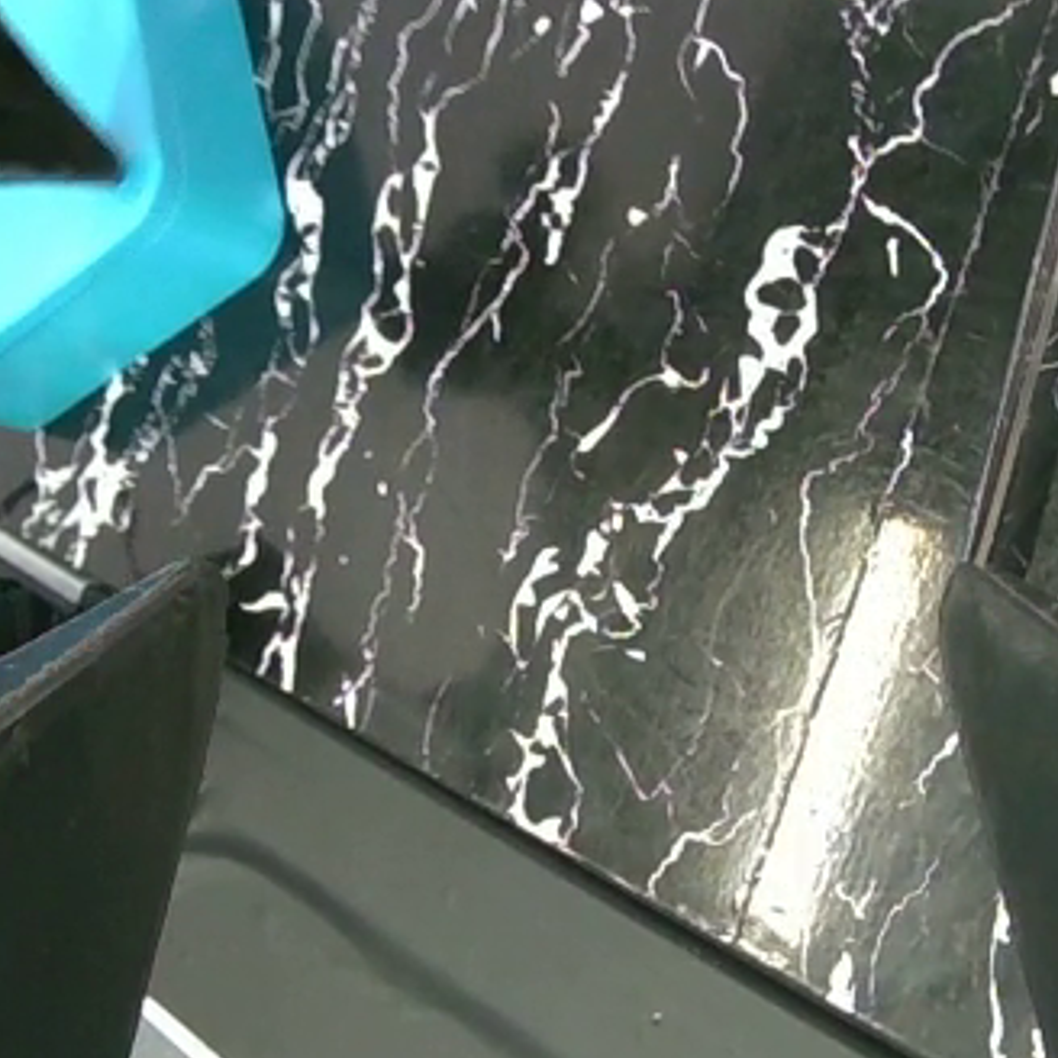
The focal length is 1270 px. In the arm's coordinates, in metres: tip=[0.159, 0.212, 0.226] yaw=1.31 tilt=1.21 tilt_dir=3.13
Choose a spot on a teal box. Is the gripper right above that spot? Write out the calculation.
Teal box: pixel (17, 291)
Where the gripper would land: (1052, 691)
Error right in the image ~ -0.353 m
Error up in the image ~ 0.164 m
Image right, in the arm's axes = (cos(yaw), sin(yaw)) = (cos(1.31), sin(1.31)) = (0.258, 0.966)
Image up, in the arm's axes = (-sin(yaw), cos(yaw)) = (-0.966, 0.258)
Move = error right * image right + error up * image up = -0.353 * (0.258, 0.966) + 0.164 * (-0.966, 0.258) = (-0.249, -0.299) m
Goal = tip + move = (0.159, 0.212) + (-0.249, -0.299) = (-0.090, -0.087) m
Length of the move = sqrt((-0.249)**2 + (-0.299)**2) = 0.389 m
Lined up (within 0.02 m)? 0.389 >= 0.02, so no
